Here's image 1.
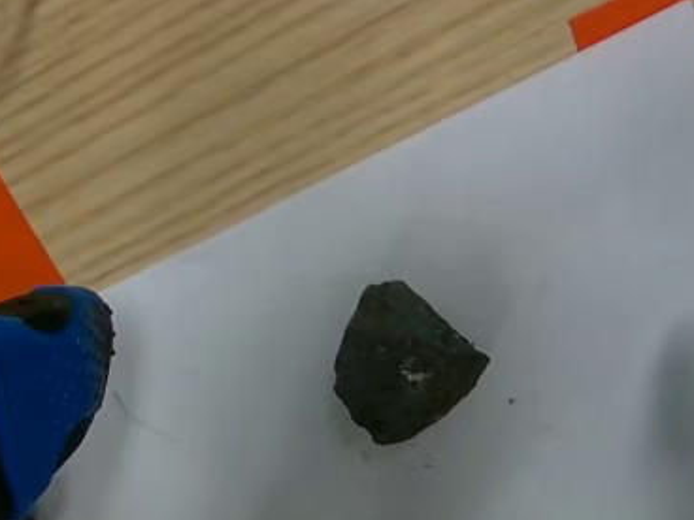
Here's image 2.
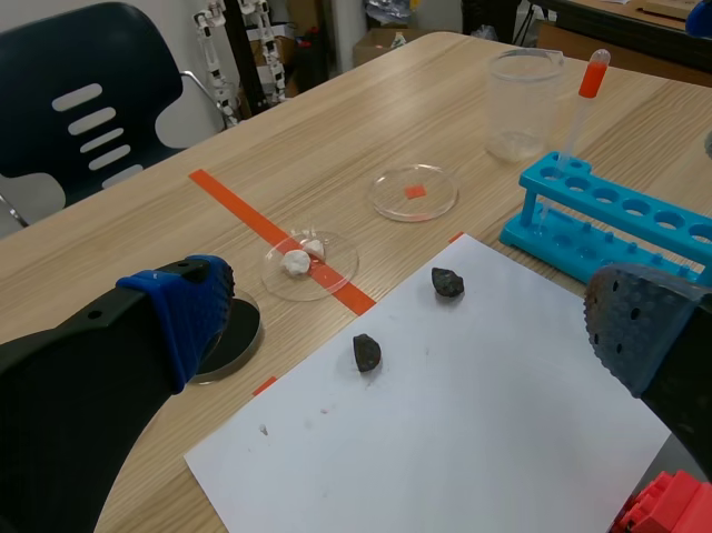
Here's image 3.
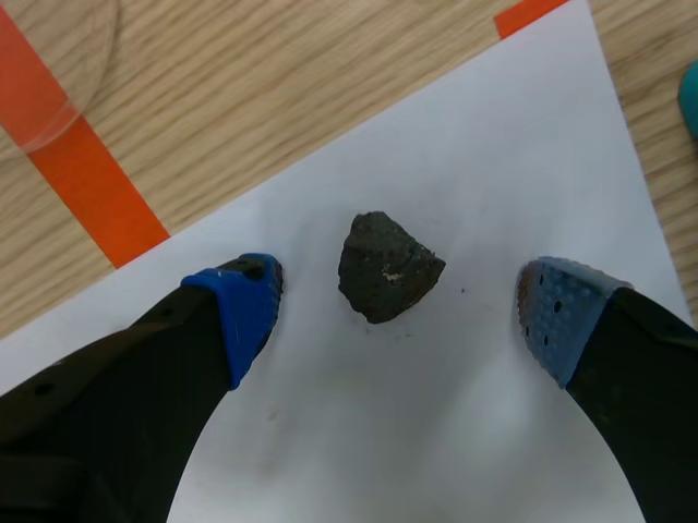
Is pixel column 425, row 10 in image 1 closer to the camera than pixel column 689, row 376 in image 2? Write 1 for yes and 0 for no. 0
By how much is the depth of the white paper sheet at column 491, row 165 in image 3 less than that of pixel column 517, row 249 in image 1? 25 millimetres.
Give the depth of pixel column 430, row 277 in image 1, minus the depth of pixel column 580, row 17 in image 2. -763 millimetres.
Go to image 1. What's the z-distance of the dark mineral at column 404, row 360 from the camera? 117 millimetres.
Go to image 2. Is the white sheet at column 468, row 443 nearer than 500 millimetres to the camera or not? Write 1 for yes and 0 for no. 1
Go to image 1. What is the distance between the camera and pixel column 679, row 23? 123 millimetres.
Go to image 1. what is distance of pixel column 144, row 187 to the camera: 127 millimetres.
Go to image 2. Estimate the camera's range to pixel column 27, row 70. 849 millimetres.
